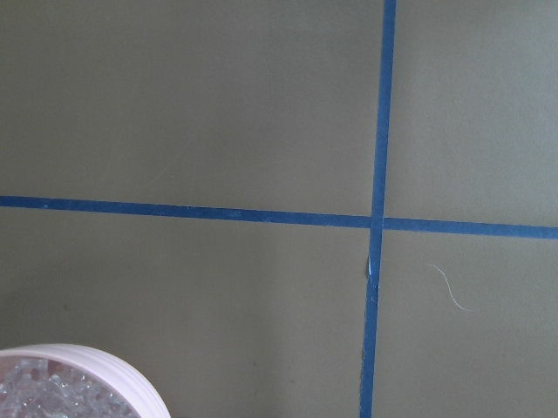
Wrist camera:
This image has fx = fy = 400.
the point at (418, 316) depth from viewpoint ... 0.338 meters
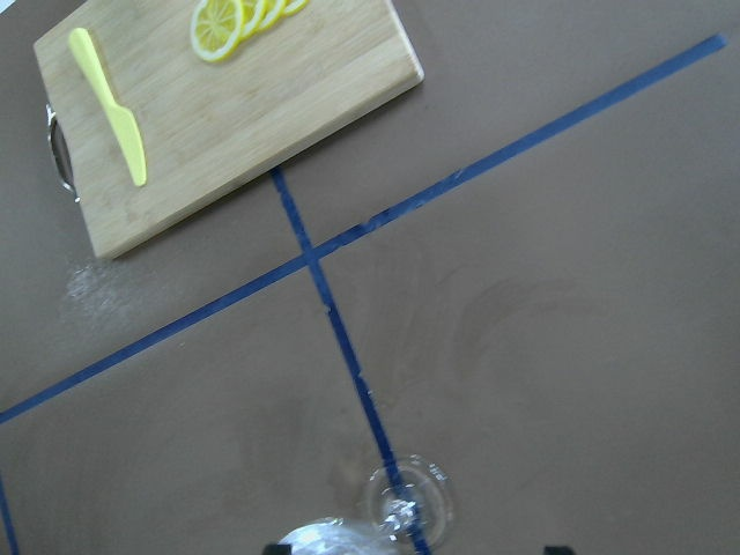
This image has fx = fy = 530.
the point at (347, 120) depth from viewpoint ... 0.424 meters
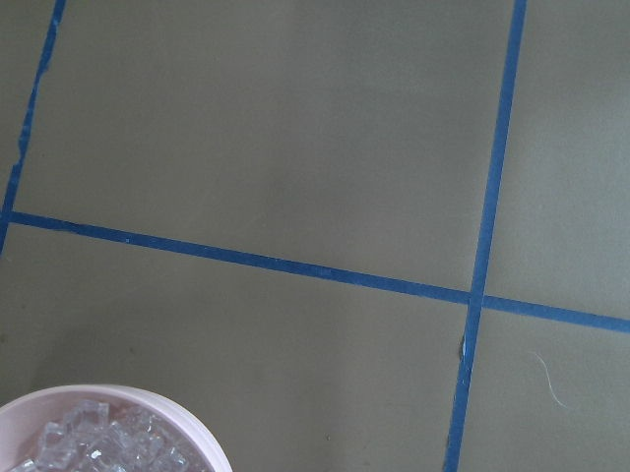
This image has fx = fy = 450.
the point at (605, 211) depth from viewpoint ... 0.357 meters
